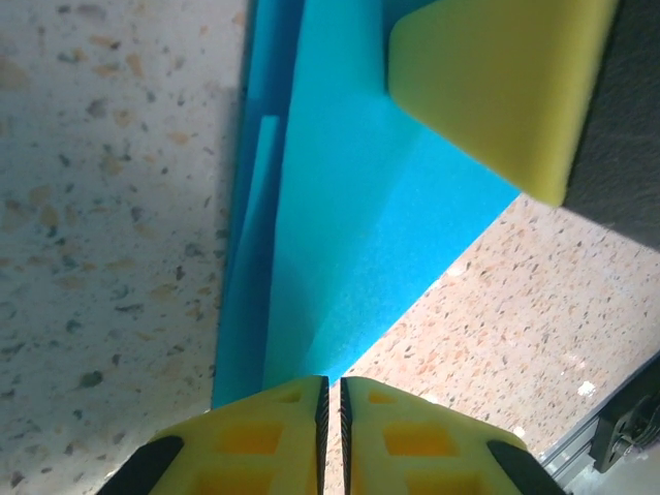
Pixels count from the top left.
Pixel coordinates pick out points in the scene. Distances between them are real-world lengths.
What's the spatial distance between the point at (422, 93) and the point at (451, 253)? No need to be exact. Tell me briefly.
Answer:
Approximately 0.05 meters.
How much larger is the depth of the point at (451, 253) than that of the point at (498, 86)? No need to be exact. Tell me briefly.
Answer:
Around 0.05 meters deeper.
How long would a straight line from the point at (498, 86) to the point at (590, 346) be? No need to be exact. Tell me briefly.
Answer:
Around 0.19 meters, point to point.
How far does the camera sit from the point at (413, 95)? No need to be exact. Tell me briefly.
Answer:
Roughly 0.07 meters.
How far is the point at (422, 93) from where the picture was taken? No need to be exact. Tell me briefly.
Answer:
0.07 meters or so.
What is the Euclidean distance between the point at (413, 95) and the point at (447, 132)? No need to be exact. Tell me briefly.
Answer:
~0.01 meters
